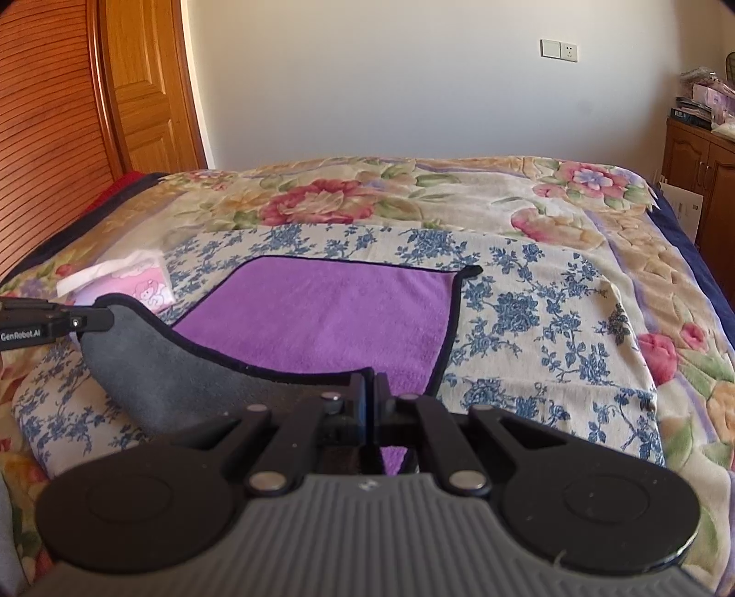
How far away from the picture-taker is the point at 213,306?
1.168 feet

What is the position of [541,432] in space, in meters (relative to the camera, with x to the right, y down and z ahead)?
(0.041, 0.032, 0.070)

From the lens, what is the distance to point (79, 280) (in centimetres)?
28.3

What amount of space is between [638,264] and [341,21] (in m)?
1.541

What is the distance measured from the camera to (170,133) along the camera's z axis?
145.4 cm

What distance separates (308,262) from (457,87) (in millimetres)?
1296

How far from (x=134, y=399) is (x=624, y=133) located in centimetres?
180.3

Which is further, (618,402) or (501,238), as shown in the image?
(501,238)

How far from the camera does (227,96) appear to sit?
1519mm

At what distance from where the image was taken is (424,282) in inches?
14.03

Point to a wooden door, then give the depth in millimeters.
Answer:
(147, 83), 1197 millimeters

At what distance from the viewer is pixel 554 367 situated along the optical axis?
0.809ft

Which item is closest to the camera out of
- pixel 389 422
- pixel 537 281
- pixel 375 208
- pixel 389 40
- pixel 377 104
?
pixel 389 422

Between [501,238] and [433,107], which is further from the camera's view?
[433,107]

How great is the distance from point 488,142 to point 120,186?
4.788 feet

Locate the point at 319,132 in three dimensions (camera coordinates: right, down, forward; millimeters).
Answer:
(-253, -846, 1548)

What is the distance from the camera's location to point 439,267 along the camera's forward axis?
392 millimetres

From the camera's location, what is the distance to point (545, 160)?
712mm
